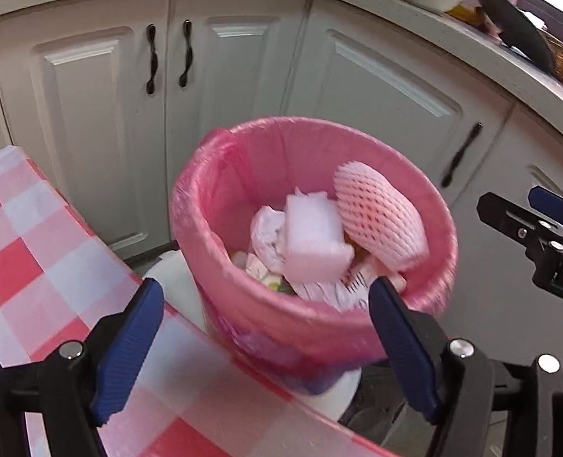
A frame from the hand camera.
Depth of the white cabinets at (x=96, y=103) minus depth of the bin at (x=311, y=329) (millimeters)? Leave out the unit. 268
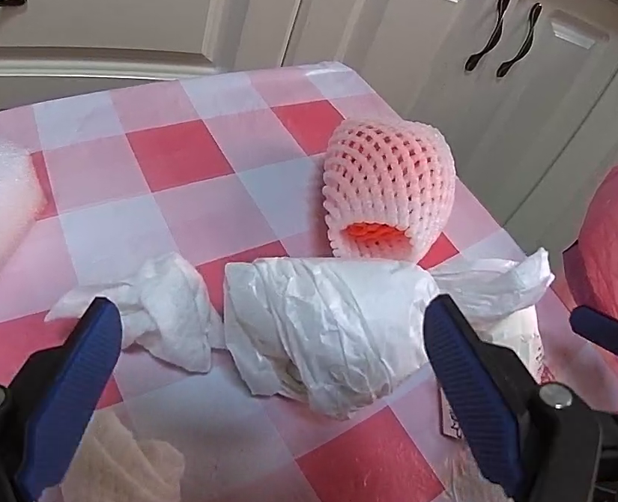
Depth of the tissue at (x=171, y=306) minus depth of the small pale wad at (x=122, y=501) (millimeters)? Leave out the unit. 45
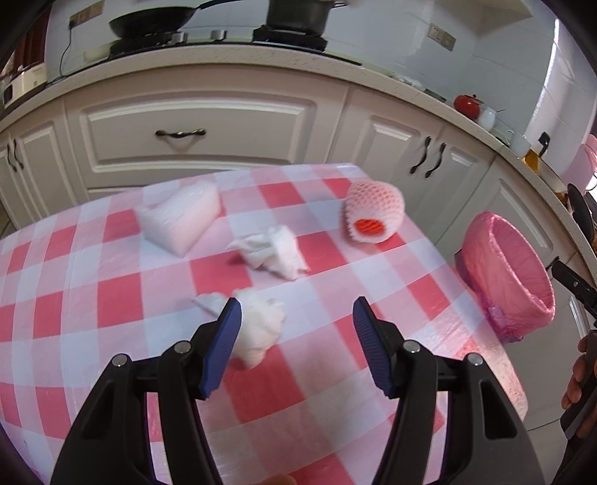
Depth of the white foam block at (x=179, y=218) minus depth of the crumpled white tissue at (x=261, y=328) (millimeters)? Leave out the unit. 38
